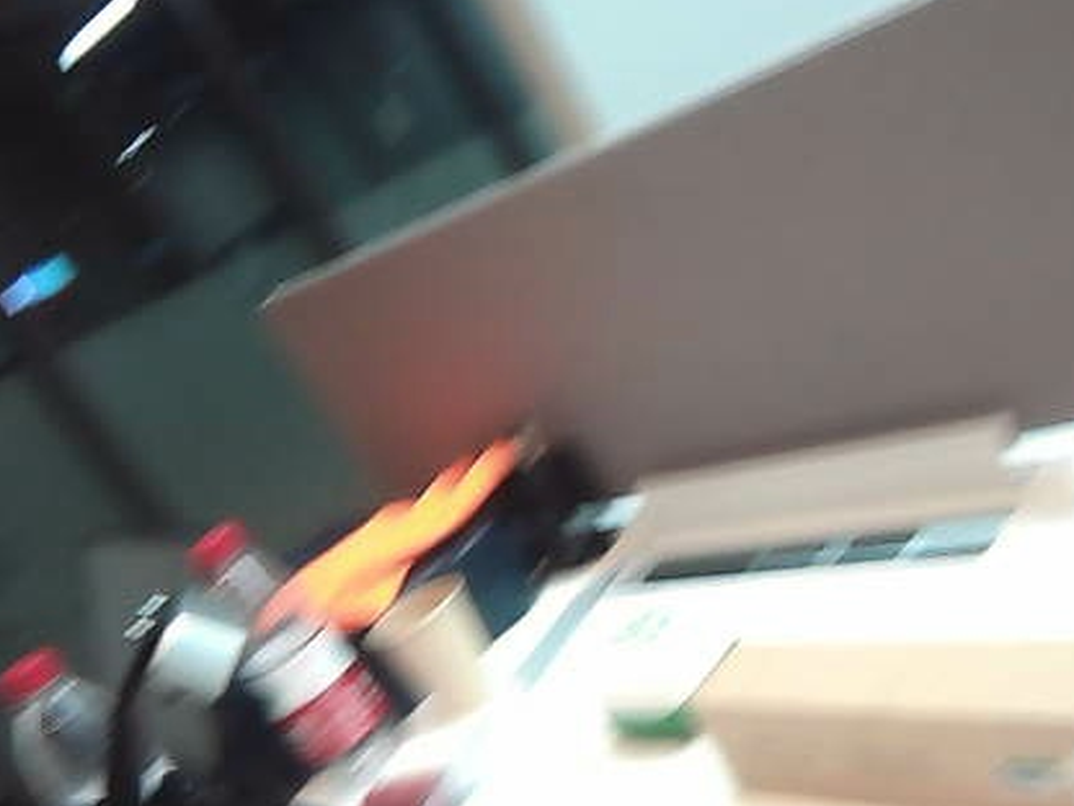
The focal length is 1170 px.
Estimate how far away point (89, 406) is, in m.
3.797
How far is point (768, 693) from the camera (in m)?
0.625
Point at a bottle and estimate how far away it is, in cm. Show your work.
Position in the image: (303, 672)
Edge pixels: (250, 689), (331, 629)
Size in pixels = sqrt((331 - 250)^2 + (689 - 629)^2) = 101 px
Real size: about 7.2 cm
Distance = focal length * real size / size in pixels = 1170 * 7.2 / 101 = 83.4 cm
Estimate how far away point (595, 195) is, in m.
0.926
